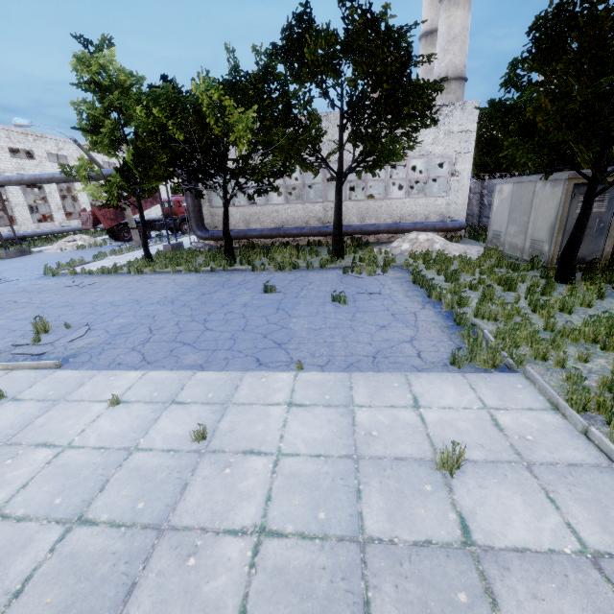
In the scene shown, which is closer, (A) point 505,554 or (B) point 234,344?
(A) point 505,554

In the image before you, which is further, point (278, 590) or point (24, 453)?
point (24, 453)

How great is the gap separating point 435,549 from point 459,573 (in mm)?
235

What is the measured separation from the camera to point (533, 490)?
10.9 ft

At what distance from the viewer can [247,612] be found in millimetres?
2467

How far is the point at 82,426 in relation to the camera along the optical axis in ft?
15.3

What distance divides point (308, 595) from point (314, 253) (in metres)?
16.3

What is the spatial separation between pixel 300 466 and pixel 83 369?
5.21 meters

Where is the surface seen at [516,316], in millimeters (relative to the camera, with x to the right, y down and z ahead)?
(5340, 232, 7820)

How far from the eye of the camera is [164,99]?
1112 centimetres

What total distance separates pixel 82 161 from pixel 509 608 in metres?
19.1

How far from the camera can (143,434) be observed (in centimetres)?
445

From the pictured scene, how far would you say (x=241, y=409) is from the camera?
4875mm

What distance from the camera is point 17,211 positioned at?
1272 inches

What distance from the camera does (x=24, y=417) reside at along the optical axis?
4.93 m

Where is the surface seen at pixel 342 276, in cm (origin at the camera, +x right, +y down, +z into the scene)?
(147, -123, 1251)

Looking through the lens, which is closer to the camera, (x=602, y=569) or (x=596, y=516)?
(x=602, y=569)

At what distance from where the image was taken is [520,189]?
13.7 m

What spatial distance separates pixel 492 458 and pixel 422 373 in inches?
76.2

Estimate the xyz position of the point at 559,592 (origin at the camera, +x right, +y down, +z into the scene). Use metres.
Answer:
(2.05, 2.32, 2.49)

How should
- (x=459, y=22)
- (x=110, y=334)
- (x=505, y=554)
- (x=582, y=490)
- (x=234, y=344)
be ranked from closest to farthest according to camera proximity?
1. (x=505, y=554)
2. (x=582, y=490)
3. (x=234, y=344)
4. (x=110, y=334)
5. (x=459, y=22)

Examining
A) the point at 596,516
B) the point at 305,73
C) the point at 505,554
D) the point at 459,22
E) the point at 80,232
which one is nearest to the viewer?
the point at 505,554

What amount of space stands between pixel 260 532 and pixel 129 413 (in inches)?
121
